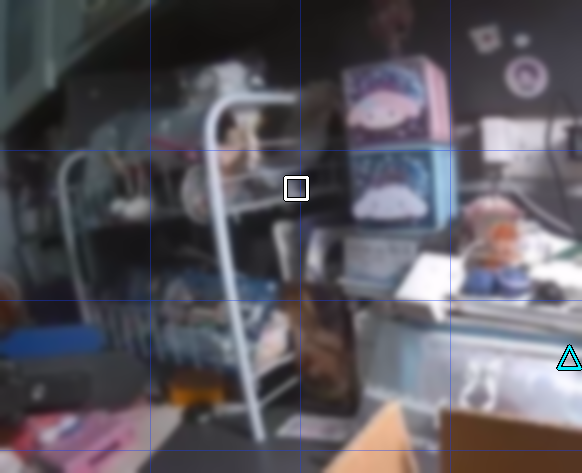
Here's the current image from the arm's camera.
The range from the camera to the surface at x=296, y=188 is 61.2 centimeters.
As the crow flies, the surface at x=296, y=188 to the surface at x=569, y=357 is 38.1 centimeters.
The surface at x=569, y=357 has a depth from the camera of 35.0 centimeters.
